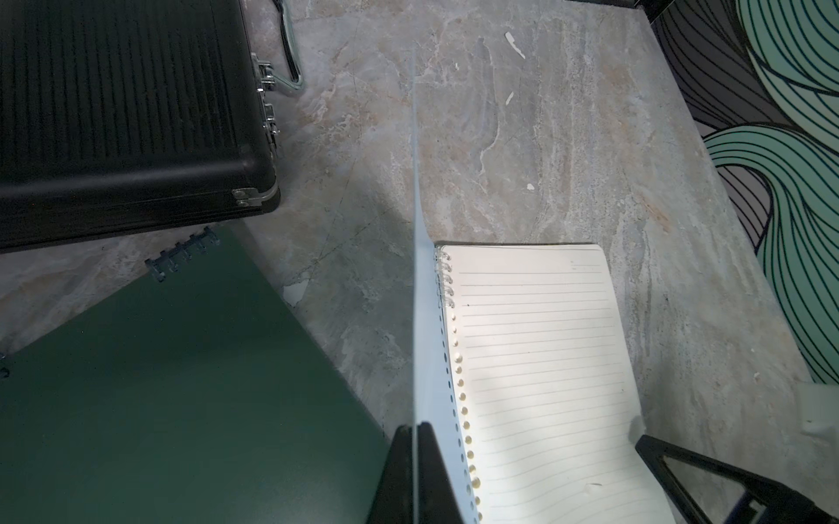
(1) In a photo editor, should I drag the dark green notebook located at x=179, y=410 right or left to bring it horizontally closer to the beige notebook located at x=546, y=394?
Solution: Right
(2) To approach the beige notebook located at x=546, y=394 from its side facing away from the gripper, should you come in from the right or left, in the camera's view?
Solution: Right
(3) Tapping the dark green notebook located at x=179, y=410 on its left edge sends it which way, toward the centre or away from the centre of the image?
Solution: Toward the centre
(4) Laying a cloth over one half of the frame, left or right, which half leaves the part of the black case located at x=135, y=139 uncovered?
Solution: Right
